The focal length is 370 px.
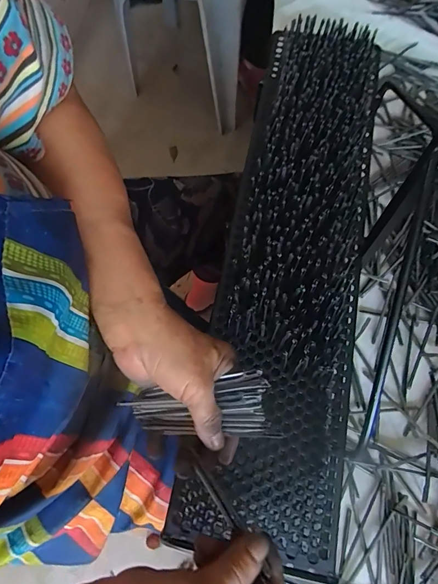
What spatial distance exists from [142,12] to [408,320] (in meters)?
1.491

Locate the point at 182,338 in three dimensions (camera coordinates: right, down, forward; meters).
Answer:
(-0.026, 0.033, 0.268)

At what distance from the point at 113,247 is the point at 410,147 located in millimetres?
476

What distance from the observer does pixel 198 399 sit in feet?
0.889

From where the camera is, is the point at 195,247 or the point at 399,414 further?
the point at 195,247

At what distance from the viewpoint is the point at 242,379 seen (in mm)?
291

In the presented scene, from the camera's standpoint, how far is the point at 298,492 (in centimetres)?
31.9

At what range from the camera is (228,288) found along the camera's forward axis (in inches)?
15.23

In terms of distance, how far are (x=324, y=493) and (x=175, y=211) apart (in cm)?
37.5

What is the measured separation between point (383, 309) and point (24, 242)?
411mm

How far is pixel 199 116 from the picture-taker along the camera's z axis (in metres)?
1.447

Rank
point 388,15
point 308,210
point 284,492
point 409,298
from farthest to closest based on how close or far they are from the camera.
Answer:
point 388,15 > point 409,298 > point 308,210 > point 284,492

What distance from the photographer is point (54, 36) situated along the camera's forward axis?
281 mm

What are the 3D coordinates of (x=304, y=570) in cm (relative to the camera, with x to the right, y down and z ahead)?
(6.9, 22.5, 30.0)

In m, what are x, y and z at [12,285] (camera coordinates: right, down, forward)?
(-0.099, -0.003, 0.181)

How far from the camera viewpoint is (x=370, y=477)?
39.7cm

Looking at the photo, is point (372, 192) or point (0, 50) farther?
point (372, 192)

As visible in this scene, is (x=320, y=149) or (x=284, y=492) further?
(x=320, y=149)

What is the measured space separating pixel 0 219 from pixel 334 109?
0.375 meters

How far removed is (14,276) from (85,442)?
20.8 centimetres

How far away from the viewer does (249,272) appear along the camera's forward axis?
34.7 centimetres

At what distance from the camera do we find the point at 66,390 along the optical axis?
26.6cm

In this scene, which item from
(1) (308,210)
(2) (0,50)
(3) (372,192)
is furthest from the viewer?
(3) (372,192)
